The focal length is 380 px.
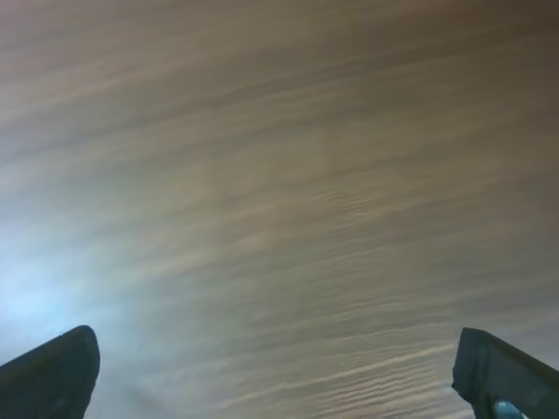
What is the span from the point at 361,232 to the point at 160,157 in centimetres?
20.7

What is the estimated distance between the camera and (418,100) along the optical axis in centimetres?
36.4

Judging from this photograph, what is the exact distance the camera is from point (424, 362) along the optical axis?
1.019 feet

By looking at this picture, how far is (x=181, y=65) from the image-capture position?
1.300 feet

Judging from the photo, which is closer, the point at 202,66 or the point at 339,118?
the point at 339,118

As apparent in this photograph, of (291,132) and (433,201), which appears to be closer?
(433,201)

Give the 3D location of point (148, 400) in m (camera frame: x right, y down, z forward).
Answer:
(-0.112, 0.164, 0.322)

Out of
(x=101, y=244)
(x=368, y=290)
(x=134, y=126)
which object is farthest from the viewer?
(x=134, y=126)

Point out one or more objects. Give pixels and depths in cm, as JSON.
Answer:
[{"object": "wooden desk", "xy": [287, 175], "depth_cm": 35.8}]

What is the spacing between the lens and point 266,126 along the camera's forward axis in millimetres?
372

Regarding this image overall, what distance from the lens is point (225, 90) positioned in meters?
0.39

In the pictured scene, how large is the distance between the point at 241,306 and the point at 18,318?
0.687ft

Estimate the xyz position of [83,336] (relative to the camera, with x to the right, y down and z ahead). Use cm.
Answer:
(-4.6, 3.0, 8.8)

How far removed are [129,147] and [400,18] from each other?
0.31 metres

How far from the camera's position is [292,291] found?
0.33 meters

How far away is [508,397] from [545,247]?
307mm

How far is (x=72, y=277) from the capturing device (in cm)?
35.2

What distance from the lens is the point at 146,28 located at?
1.348 ft
